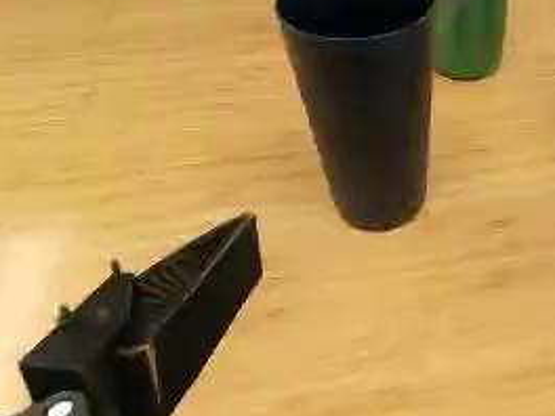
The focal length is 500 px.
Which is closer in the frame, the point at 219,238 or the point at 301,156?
the point at 219,238

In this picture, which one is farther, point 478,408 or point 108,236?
point 108,236

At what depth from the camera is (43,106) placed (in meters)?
0.545

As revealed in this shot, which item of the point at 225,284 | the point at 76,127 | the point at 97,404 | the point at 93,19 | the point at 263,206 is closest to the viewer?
the point at 97,404

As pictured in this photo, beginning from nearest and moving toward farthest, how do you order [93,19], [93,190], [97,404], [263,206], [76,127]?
[97,404]
[263,206]
[93,190]
[76,127]
[93,19]

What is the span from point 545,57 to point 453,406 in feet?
1.186

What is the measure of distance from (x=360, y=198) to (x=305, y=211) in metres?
0.065

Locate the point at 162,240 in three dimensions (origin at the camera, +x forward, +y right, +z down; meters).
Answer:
(0.408, -0.074, 0.020)

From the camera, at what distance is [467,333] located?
0.307 meters

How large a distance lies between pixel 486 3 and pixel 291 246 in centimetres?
26.0

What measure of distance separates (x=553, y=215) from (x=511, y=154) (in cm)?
7.0

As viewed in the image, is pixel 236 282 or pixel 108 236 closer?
pixel 236 282

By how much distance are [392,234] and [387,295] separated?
4.7 cm

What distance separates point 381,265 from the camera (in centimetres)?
35.1

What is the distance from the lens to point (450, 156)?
0.400 meters

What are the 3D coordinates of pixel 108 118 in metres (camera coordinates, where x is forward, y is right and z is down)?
(0.515, -0.143, -0.083)

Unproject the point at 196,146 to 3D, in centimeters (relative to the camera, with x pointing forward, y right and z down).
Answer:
(47.0, -6.5, -5.5)

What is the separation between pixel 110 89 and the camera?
547 mm

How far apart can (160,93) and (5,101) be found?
0.138 meters

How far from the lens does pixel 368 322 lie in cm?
32.9

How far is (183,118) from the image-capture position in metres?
0.496

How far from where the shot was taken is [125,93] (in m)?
0.538

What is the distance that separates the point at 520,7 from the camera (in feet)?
1.743
